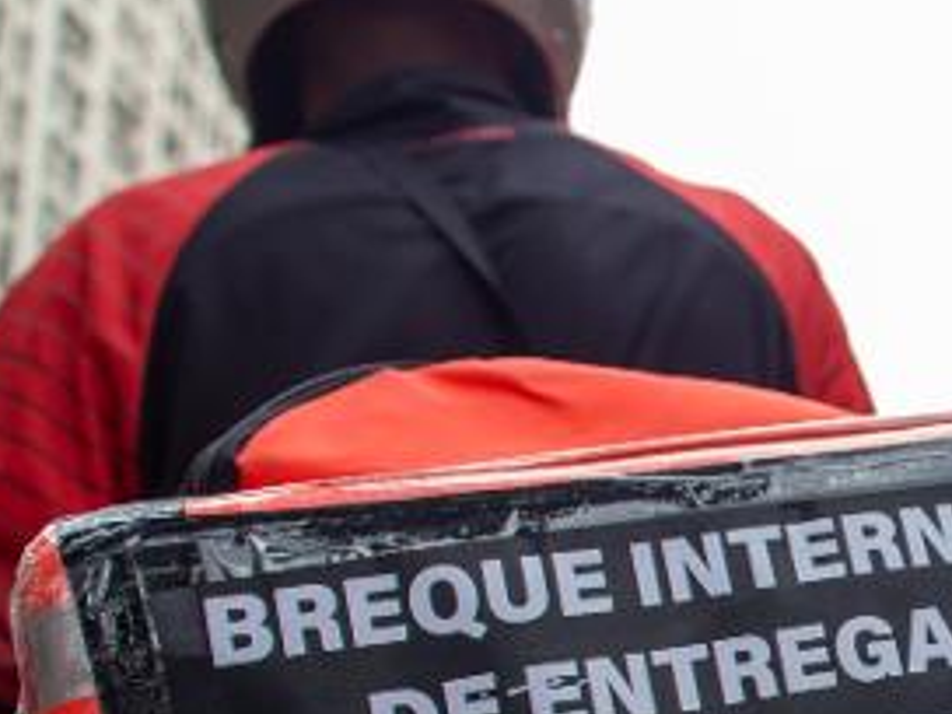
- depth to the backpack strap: 1.77 m
